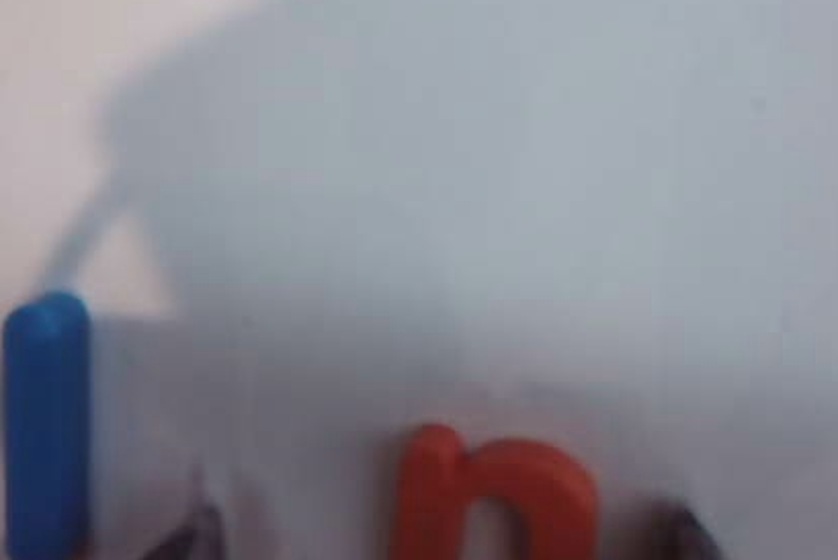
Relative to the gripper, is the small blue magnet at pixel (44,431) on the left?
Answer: Yes.
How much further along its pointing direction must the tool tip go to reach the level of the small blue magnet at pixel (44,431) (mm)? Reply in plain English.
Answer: The forward distance from the fingertips along the approach axis to the small blue magnet at pixel (44,431) is 9 mm.
